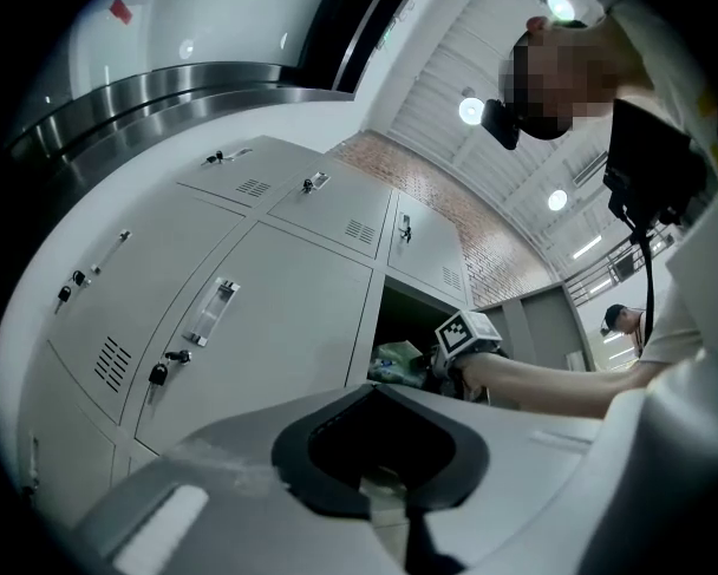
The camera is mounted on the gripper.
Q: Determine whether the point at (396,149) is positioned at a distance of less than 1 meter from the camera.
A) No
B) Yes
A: A)
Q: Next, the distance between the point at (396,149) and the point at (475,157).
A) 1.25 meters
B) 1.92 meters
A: B)
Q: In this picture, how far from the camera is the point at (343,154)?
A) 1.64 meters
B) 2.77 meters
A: A)
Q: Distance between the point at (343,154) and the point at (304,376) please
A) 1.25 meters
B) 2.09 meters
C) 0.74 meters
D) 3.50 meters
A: B)
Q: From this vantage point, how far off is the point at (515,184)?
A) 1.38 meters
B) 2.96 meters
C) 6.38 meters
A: B)
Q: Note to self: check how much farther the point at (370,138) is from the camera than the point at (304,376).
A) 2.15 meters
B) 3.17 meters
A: A)
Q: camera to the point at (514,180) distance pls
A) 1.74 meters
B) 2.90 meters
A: B)
